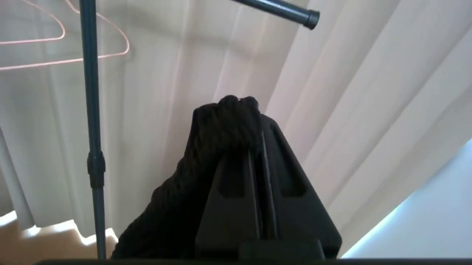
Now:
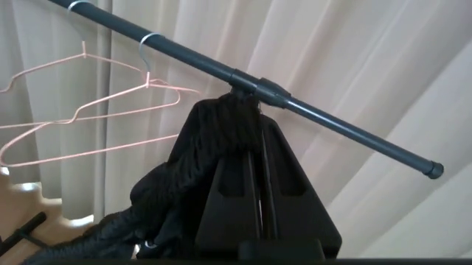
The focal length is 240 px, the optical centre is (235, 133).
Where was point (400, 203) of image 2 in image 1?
[320, 110]
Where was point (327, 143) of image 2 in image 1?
[240, 61]
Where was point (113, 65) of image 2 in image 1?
out of view
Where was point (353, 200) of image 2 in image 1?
[279, 118]
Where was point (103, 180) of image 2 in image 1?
[11, 164]
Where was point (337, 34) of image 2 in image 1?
out of view
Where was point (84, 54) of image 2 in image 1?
out of view
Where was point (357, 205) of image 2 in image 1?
[283, 123]
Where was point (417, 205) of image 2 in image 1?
[334, 108]
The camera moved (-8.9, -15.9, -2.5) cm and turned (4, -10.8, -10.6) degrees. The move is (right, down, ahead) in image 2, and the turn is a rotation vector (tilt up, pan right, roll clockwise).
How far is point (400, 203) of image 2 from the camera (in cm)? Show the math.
Match in image 1: (320, 110)
Lens distortion: small
With the camera's turn undone = (320, 110) rotated by (-4, 10.8, 10.6) degrees = (376, 147)
Parallax in y = 147 - 203 = -56 px
Pixels from centre = 147 - 133 = 14 px
Depth = (focal length * move down - pixels from centre * move ahead) / parallax = (240 * (-15.9) - 14 * (-2.5)) / (-56) = (-3816 - (-35)) / (-56) = -3781 / (-56) = 67.5 cm
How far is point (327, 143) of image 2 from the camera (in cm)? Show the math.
Match in image 1: (240, 61)
Lens distortion: small
With the camera's turn undone = (240, 61) rotated by (-4, 10.8, 10.6) degrees = (297, 84)
Parallax in y = 84 - 143 = -59 px
Pixels from centre = 84 - 133 = -49 px
Depth = (focal length * move down - pixels from centre * move ahead) / parallax = (240 * (-15.9) - (-49) * (-2.5)) / (-59) = (-3816 - 122.5) / (-59) = -3938.5 / (-59) = 66.8 cm
